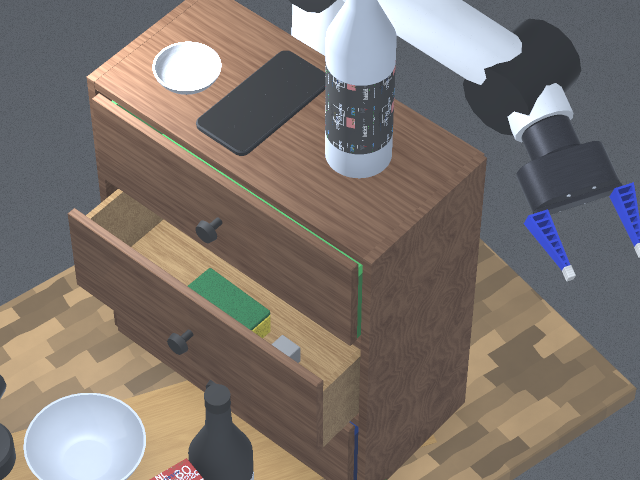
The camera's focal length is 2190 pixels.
Measure the bottle at (221, 441) to the bowl at (186, 67), straight line.
=> 0.44 m
Straight-line distance, the spot at (128, 111) to the phone at (262, 103)?
=> 0.19 m
What's the straight distance from the spot at (123, 467) over to the spot at (198, 478)?
=> 0.26 m
Measure the spot at (559, 219) to the spot at (102, 143), straight line.
=> 1.42 m
Quick one: depth of the bowl at (186, 67)?
=> 2.57 m
If I'm looking through this camera, how far away is the bottle at (221, 441)?
=> 2.53 m
Estimate the distance that separates the spot at (66, 308) and the spot at (290, 475).
=> 0.40 m
